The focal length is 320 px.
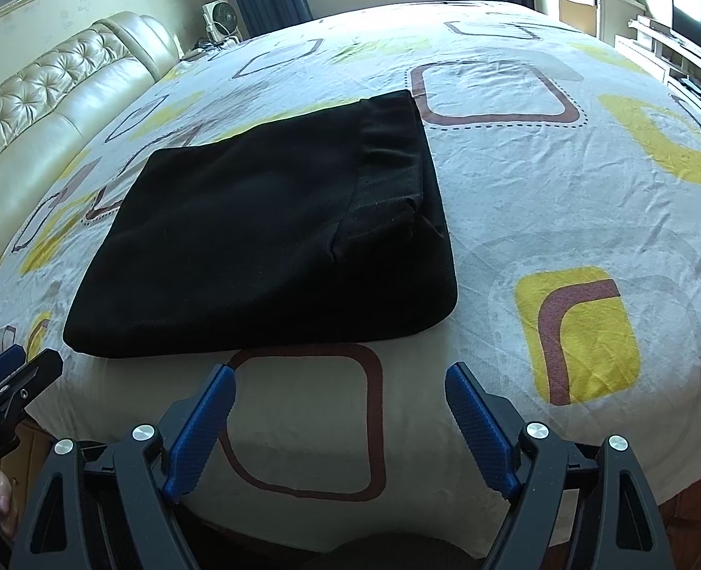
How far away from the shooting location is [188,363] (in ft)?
0.639

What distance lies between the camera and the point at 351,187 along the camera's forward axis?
21.2 cm

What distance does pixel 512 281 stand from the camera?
174 millimetres

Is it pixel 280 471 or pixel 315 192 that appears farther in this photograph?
pixel 315 192

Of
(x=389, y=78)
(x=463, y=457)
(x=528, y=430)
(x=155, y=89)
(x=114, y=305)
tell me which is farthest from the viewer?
(x=155, y=89)

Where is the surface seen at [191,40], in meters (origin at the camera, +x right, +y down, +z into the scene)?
(-1.233, -1.924, 1.662)

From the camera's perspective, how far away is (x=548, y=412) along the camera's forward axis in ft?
0.424

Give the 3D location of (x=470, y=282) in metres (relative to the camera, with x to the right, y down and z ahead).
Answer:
(0.073, -0.002, 0.180)

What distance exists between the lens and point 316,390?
0.167 m

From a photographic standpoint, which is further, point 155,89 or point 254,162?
point 155,89

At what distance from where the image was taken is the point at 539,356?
0.480 ft

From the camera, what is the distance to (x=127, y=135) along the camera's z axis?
0.669 metres

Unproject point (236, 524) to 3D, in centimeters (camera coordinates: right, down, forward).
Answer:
(-7.1, 15.2, 14.7)

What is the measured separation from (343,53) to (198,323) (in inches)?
26.22

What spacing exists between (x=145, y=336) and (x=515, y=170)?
12.80 inches

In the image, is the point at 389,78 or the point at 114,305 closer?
the point at 114,305

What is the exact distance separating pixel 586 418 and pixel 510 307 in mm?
80

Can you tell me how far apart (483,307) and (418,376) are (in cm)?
5.5

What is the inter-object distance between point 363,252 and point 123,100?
1576 millimetres

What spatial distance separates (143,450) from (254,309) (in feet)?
0.390

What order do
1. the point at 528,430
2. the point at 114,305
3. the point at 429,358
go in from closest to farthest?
1. the point at 528,430
2. the point at 429,358
3. the point at 114,305

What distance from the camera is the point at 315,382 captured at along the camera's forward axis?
170mm

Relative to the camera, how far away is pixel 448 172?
9.40 inches
